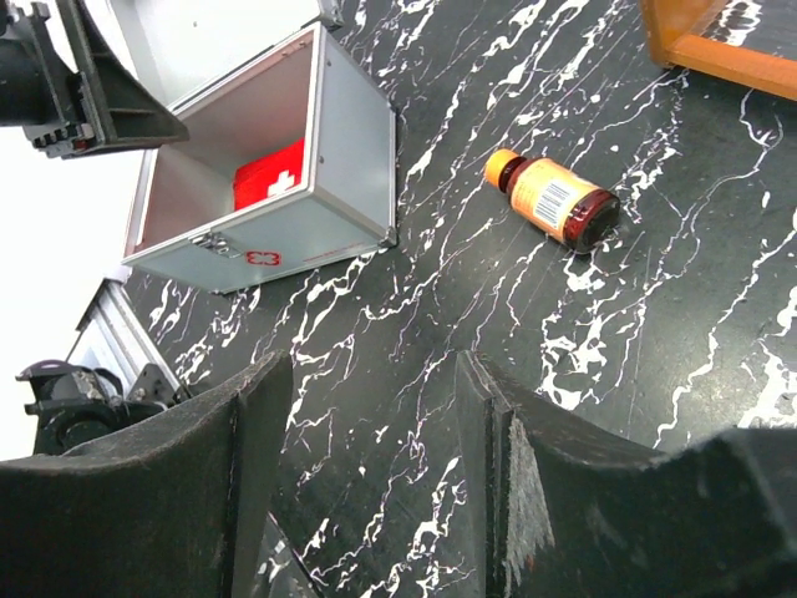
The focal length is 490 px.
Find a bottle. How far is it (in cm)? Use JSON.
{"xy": [563, 204], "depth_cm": 31.7}
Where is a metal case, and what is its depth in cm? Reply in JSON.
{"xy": [321, 208], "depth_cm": 37.5}
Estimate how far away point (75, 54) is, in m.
0.33
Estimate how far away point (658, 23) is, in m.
0.30
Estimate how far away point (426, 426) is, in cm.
37.9
